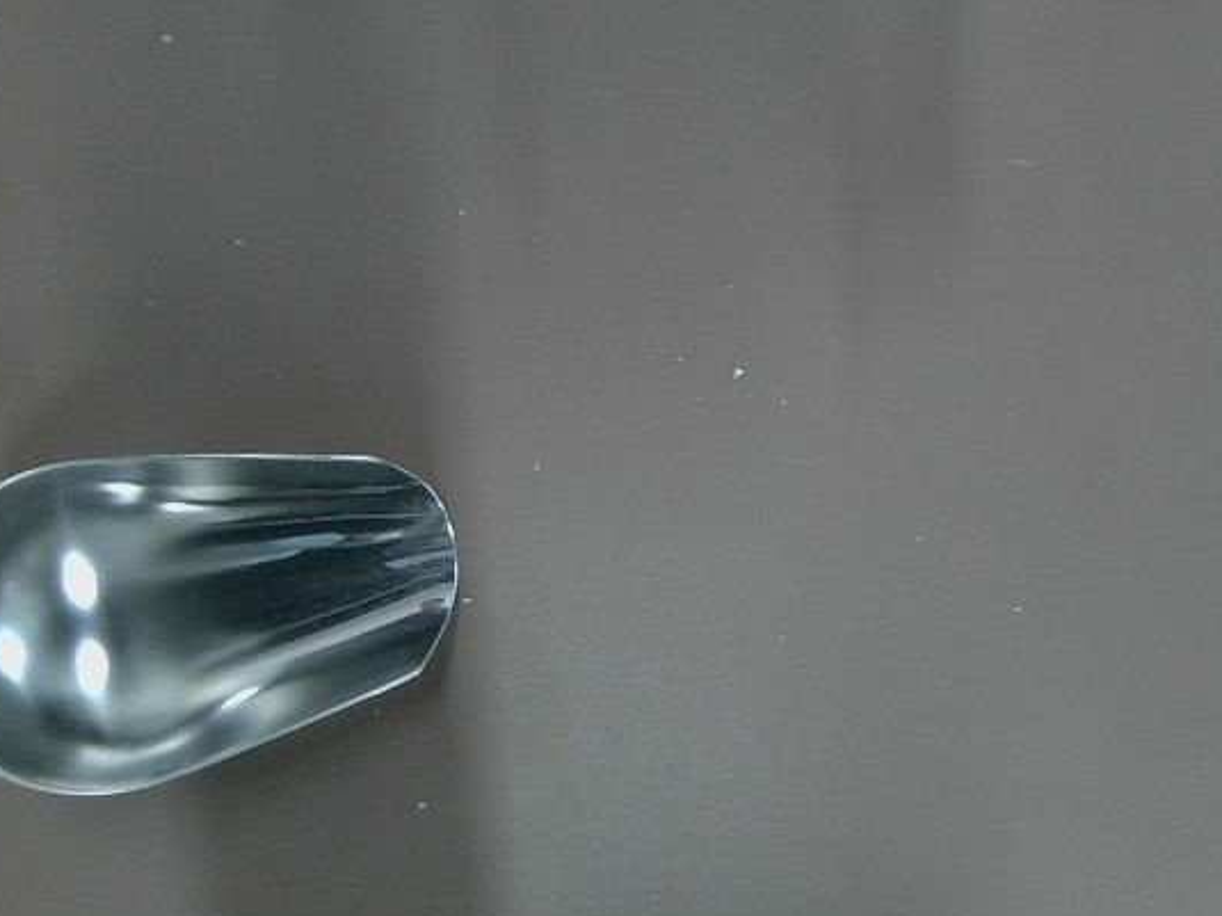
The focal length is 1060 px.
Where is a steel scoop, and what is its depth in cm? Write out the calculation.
Position in the image: (181, 617)
Edge pixels: (194, 455), (194, 770)
Size in pixels = 770 - 455 = 315 px
Actual size: about 9.3 cm
Distance = focal length * actual size / size in pixels = 1060 * 9.3 / 315 = 31.3 cm
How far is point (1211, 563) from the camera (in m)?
0.34
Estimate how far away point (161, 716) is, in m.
0.32
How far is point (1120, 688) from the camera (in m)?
0.35
